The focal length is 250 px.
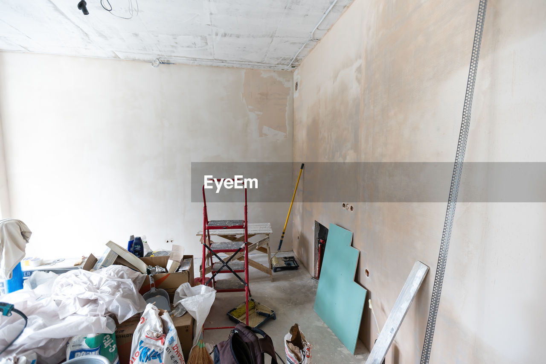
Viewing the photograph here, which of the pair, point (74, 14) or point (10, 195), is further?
point (10, 195)

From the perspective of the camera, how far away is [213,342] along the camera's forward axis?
2184 millimetres

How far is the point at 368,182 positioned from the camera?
2037 millimetres

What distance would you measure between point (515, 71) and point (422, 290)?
117 cm

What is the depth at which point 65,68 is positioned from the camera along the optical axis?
3.55 m

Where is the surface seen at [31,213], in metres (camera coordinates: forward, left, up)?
(3.63, 3.53, -0.46)

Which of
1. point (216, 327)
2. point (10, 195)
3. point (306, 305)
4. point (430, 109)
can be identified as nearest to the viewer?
point (430, 109)

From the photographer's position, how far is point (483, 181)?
1099mm

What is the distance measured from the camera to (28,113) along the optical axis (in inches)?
138

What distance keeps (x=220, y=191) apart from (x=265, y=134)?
3.98ft

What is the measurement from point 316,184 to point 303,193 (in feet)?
2.12

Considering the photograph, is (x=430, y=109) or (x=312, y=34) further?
(x=312, y=34)

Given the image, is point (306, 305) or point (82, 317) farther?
point (306, 305)

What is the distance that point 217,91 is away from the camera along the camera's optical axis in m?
3.97

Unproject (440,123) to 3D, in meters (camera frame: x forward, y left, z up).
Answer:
(1.33, -0.89, 0.31)

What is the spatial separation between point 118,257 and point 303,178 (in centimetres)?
258

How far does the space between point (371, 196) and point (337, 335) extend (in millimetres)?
1294

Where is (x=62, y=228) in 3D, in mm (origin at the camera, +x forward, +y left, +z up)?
(3725, 3154, -690)

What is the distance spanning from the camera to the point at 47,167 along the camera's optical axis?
11.9 feet

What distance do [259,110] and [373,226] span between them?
112 inches

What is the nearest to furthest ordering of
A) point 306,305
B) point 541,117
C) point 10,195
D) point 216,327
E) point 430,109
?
point 541,117
point 430,109
point 216,327
point 306,305
point 10,195

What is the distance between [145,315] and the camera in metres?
1.65

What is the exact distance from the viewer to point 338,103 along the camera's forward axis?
2566 mm
